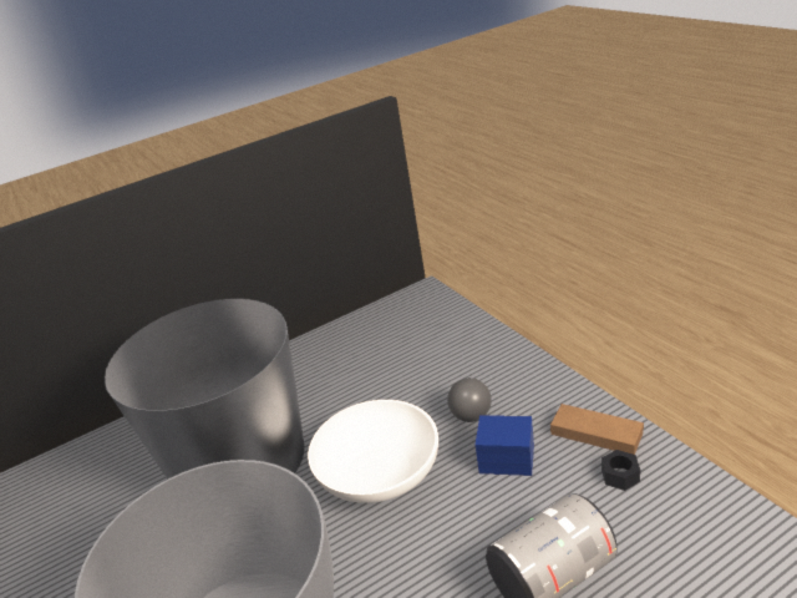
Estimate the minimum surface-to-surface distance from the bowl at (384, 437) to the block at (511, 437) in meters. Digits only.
0.045

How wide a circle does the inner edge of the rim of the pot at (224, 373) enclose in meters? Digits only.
0.213

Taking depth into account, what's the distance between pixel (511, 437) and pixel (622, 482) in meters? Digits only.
0.130

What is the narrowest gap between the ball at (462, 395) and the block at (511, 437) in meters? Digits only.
0.025

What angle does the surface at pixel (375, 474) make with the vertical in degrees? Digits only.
90

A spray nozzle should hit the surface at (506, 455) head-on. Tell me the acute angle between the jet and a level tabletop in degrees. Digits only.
0

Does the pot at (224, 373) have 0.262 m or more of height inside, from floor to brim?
No

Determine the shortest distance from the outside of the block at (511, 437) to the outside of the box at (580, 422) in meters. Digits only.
0.027

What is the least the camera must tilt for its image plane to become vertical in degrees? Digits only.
32

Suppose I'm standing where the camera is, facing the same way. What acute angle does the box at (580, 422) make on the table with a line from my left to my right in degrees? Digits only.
30

